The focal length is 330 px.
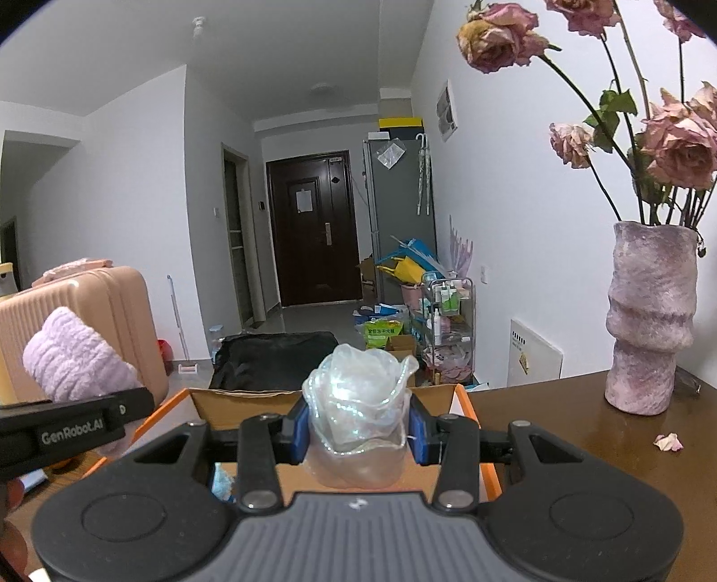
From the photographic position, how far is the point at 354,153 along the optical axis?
13.606 feet

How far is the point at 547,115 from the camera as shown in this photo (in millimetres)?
740

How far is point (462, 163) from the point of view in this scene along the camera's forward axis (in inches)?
67.16

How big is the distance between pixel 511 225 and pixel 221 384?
127.5cm

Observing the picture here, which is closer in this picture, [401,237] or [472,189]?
[472,189]

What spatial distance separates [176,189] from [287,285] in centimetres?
256.6

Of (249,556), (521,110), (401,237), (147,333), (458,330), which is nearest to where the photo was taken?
(249,556)

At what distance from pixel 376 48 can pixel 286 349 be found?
2.83m

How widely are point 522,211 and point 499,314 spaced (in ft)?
1.74

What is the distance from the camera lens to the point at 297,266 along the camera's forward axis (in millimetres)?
4609

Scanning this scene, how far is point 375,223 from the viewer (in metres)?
2.74

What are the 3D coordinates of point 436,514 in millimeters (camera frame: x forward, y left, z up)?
(52, -14, -34)

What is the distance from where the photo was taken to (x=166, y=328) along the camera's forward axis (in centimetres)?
254.3

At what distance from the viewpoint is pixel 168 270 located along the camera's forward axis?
7.891ft

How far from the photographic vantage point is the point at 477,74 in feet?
3.76

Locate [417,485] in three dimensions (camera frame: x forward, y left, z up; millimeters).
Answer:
(288, -55, -154)

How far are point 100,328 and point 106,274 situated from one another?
0.08m

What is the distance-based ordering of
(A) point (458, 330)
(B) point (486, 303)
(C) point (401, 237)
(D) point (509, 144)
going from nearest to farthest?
(D) point (509, 144) < (B) point (486, 303) < (A) point (458, 330) < (C) point (401, 237)

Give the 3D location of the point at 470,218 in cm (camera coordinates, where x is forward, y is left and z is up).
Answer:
(172.5, -61.8, 58.3)

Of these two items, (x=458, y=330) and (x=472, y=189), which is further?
(x=458, y=330)

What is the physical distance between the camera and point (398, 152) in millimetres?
2560

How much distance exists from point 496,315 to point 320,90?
3.32 metres
